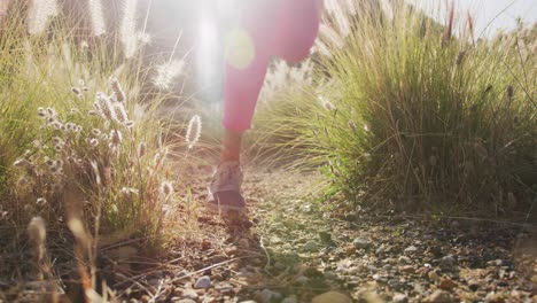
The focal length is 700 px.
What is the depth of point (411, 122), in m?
1.868
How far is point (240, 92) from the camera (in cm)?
191.0
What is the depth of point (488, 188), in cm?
175.7
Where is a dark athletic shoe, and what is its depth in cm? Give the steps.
Position in the image: (226, 188)
Edge pixels: (224, 211), (230, 161)
Size in the image = √((230 − 224)² + (211 − 161)²) = 50 px
True size ≈ 14.0 cm
Depth = focal length × true size / size in the image = 700 × 14.0 / 50 = 196.0 cm
